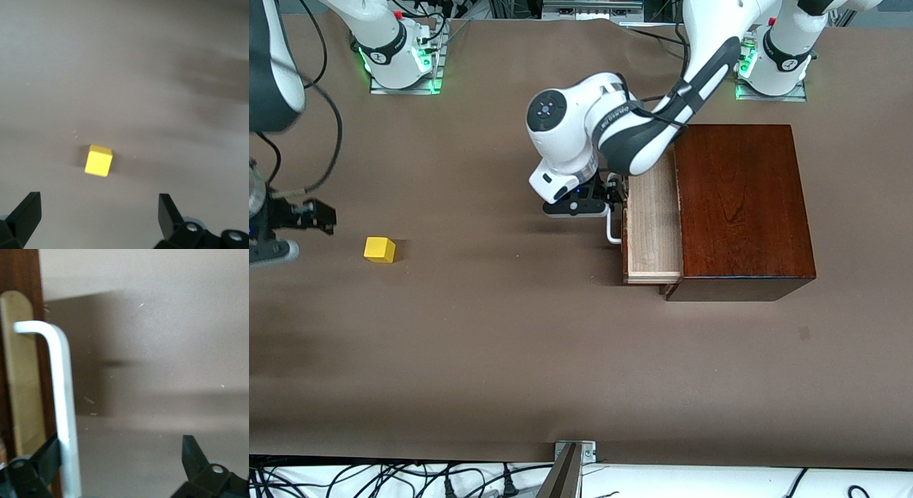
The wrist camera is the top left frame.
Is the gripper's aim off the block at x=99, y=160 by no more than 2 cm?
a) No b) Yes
a)
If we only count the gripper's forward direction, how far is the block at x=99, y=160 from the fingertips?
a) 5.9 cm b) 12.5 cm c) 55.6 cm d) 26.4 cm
d)
